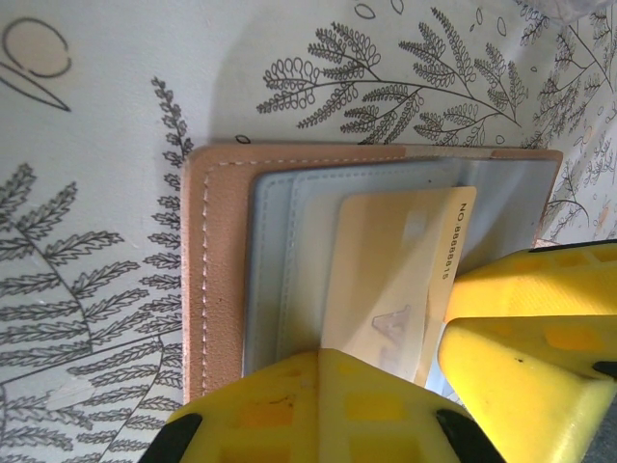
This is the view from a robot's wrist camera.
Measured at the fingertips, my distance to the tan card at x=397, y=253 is 36 mm.
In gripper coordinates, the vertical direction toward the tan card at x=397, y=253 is up.
